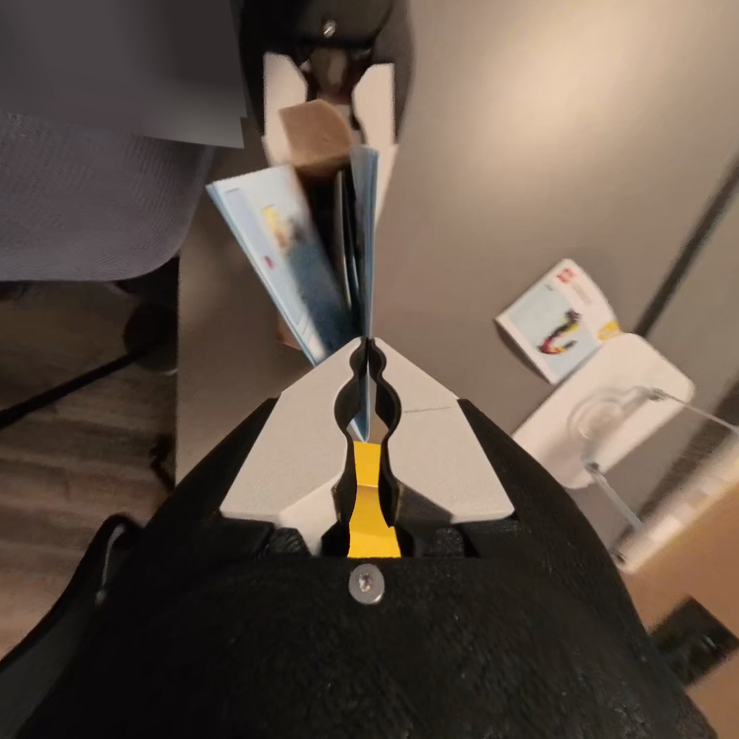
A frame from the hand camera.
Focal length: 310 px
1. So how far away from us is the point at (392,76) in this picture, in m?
about 0.194 metres
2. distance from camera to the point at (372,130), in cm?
about 20.8 centimetres
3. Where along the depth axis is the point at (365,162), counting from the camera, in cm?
about 12.4 centimetres
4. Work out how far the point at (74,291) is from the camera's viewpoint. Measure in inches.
about 42.3 inches
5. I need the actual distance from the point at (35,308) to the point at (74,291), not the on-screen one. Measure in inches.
about 6.3 inches
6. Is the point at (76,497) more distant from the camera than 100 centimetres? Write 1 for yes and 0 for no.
1
